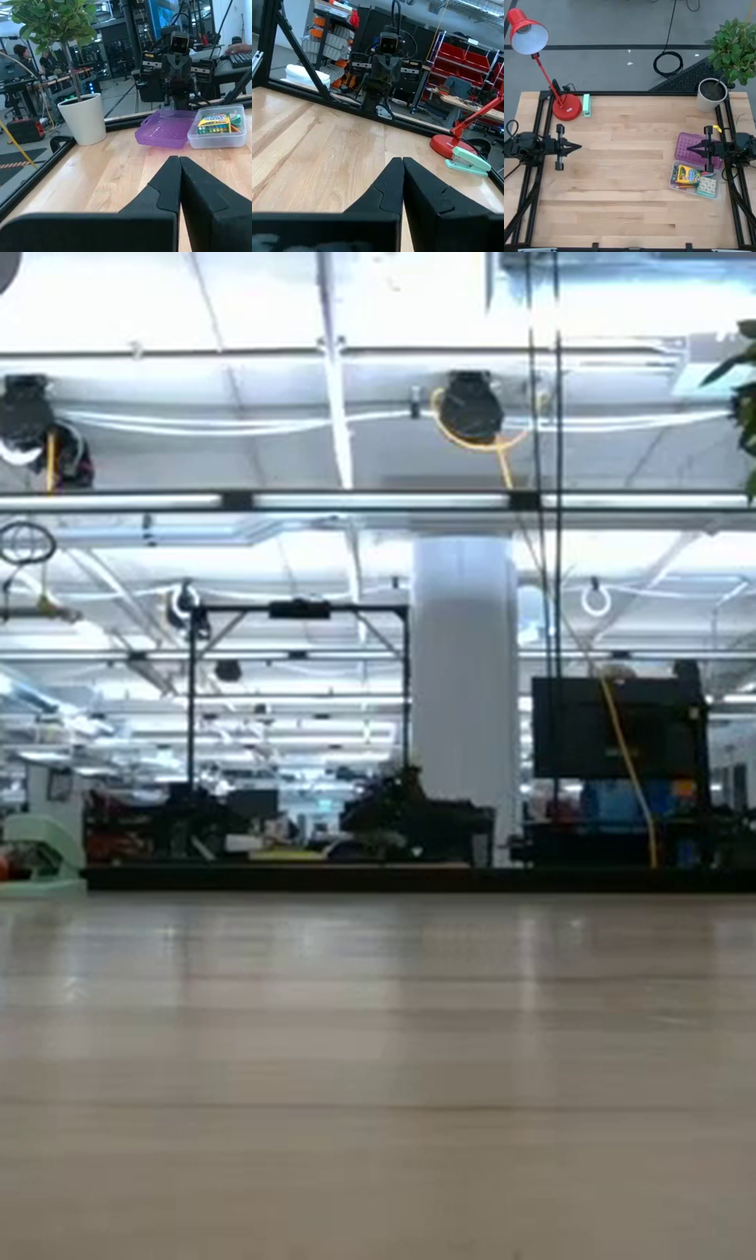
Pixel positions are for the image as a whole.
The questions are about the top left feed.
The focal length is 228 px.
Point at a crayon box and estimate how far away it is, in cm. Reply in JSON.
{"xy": [218, 125], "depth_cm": 52.5}
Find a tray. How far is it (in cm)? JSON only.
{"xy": [165, 129], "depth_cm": 65.3}
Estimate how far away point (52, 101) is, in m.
4.167
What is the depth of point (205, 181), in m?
0.078
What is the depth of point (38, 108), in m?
4.089
